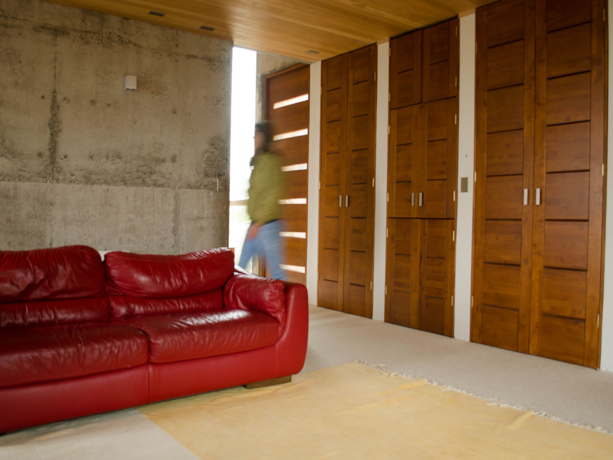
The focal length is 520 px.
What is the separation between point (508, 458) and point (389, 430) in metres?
0.57

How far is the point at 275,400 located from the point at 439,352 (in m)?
1.69

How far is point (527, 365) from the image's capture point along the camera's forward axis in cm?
385

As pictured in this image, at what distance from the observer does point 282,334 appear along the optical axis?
3.29m

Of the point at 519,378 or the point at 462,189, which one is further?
the point at 462,189

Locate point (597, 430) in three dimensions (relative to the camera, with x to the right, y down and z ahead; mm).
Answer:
(1494, 1030, 2656)

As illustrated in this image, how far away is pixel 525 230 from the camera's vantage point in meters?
4.16

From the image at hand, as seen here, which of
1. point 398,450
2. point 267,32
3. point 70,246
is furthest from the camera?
point 267,32

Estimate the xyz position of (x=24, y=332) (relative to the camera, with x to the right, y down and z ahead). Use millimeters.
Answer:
(-1484, 538, 2793)

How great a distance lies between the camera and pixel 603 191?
12.1 feet

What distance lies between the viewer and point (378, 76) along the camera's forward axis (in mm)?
5498

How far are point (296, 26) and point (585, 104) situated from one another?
2732 millimetres

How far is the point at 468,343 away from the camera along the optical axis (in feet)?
14.8

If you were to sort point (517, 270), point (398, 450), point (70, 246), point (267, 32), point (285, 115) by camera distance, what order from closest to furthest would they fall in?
1. point (398, 450)
2. point (70, 246)
3. point (517, 270)
4. point (267, 32)
5. point (285, 115)

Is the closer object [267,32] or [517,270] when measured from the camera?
[517,270]

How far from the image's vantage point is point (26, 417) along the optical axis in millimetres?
2490

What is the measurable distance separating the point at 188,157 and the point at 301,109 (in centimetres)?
178

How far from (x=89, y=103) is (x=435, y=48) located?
3.23m

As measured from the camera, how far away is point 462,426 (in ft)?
8.79

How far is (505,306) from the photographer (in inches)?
169

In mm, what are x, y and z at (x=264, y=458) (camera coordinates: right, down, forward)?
(-185, 1008, 2322)

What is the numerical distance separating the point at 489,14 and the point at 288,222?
3.41 m

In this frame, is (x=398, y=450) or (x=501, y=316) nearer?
(x=398, y=450)
